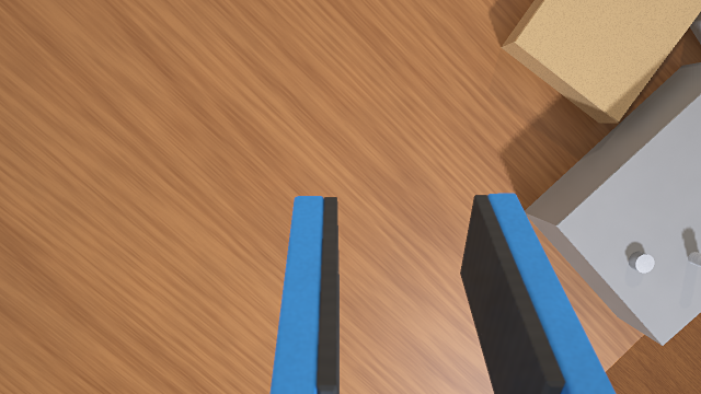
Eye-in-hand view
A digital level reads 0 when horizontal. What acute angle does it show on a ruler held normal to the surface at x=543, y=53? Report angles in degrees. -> 90 deg
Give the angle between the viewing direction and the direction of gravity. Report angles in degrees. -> 9 deg
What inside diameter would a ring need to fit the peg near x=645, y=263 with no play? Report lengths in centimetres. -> 1.4 centimeters
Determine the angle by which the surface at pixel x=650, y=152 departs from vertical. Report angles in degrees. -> 90 deg
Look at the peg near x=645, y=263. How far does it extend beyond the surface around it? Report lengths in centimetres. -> 0.8 centimeters
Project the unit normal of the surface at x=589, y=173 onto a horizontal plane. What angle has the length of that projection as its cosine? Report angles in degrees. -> 0 deg
